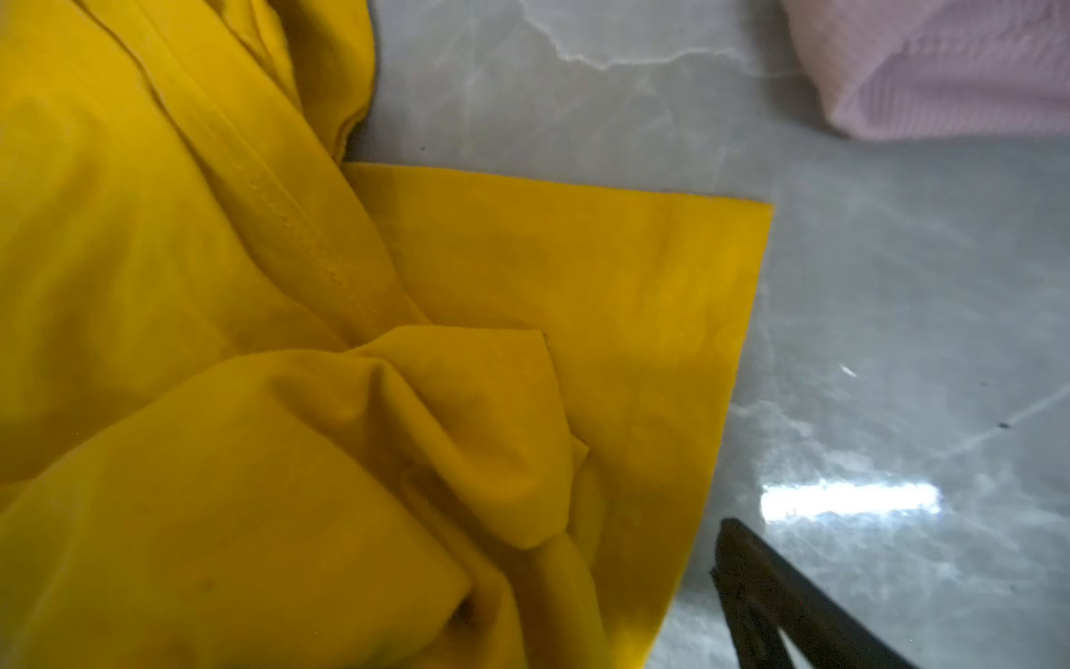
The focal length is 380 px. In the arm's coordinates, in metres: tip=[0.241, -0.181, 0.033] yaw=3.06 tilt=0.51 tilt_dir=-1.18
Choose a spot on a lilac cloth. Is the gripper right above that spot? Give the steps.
Lilac cloth: pixel (919, 68)
Where the gripper would land: (550, 498)
Offset right in the picture ≈ 0.090 m
Offset up in the picture ≈ 0.107 m
Picture right, in the arm's axes = (cos(yaw), sin(yaw)) = (cos(3.06), sin(3.06)) = (-0.997, 0.082)
Picture up, in the arm's axes = (-sin(yaw), cos(yaw)) = (-0.082, -0.997)
Move = offset right × picture right + offset up × picture up = 0.090 × (-0.997, 0.082) + 0.107 × (-0.082, -0.997) = (-0.099, -0.099) m
Target = tip + move = (0.241, -0.181) + (-0.099, -0.099) = (0.142, -0.280) m
Length of the move = √((-0.099)² + (-0.099)²) = 0.140 m
Lined up (within 0.02 m)? 0.140 ≥ 0.02, so no
